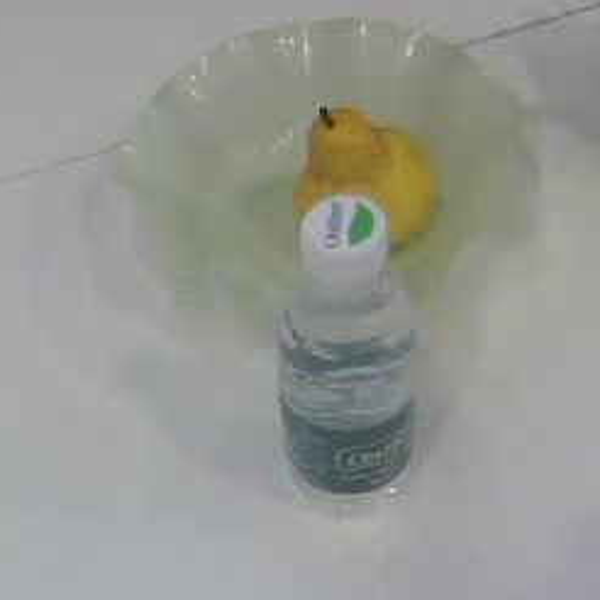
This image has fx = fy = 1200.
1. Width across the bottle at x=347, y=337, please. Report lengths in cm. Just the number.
5.4
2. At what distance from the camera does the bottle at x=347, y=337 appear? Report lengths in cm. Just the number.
46.3
